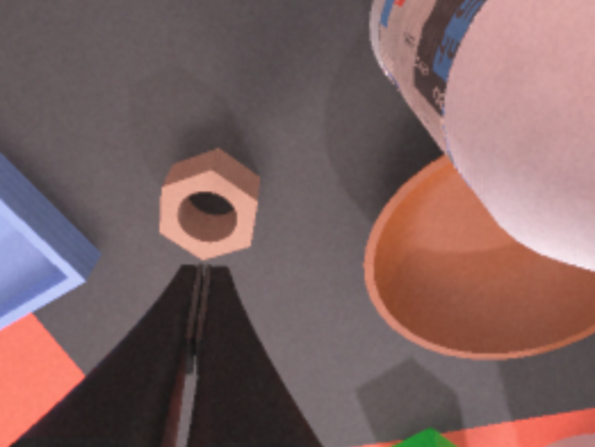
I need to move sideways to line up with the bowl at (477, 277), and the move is 10 centimeters to the right.
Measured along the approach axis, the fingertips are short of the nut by 4 centimeters.
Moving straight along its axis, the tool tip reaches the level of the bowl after 3 centimeters.
